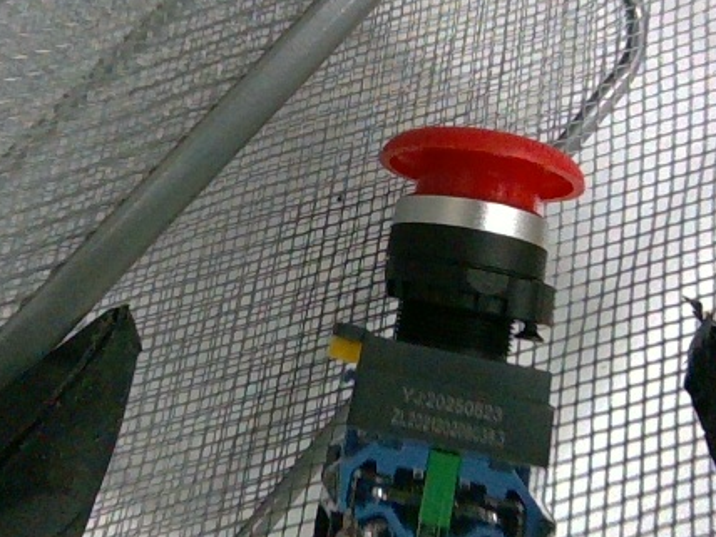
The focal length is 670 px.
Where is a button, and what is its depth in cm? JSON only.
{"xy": [482, 166], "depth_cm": 11.0}
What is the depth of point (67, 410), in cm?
8.1
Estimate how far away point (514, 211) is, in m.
0.108
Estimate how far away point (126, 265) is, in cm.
9.7
